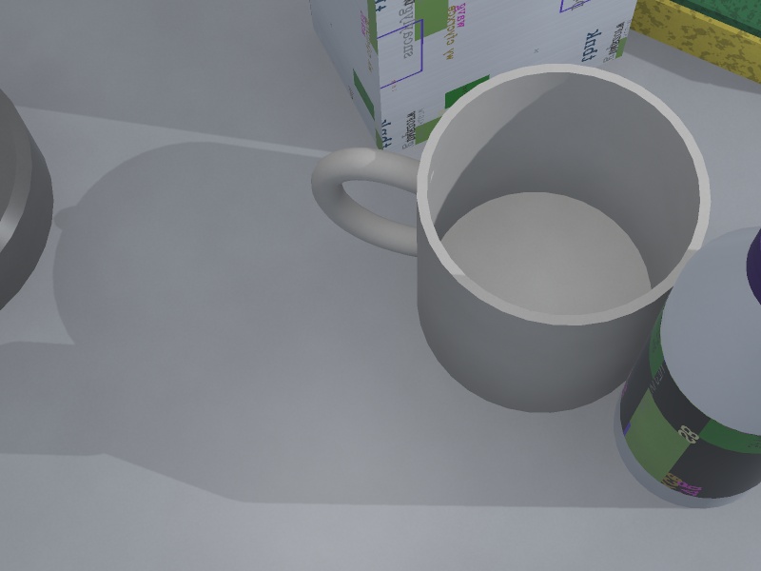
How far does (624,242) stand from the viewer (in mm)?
434

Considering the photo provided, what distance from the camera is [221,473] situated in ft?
1.346

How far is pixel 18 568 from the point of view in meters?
0.400

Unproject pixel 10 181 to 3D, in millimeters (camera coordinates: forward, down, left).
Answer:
(415, -35, 124)

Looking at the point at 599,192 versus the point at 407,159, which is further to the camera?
the point at 599,192

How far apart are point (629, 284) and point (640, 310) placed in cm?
8.7

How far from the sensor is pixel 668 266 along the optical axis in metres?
0.397

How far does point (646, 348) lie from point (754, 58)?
0.148 meters

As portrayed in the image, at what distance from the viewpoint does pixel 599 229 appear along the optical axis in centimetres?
43.6

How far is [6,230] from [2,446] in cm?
7.3

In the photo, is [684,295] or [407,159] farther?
[407,159]

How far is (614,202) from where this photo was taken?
1.400ft

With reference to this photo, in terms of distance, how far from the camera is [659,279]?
0.411m

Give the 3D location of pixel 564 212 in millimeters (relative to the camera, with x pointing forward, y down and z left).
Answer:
(439, -26, -65)

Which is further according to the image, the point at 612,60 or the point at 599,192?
the point at 612,60

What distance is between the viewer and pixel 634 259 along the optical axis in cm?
43.1

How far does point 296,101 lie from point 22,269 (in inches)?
4.63
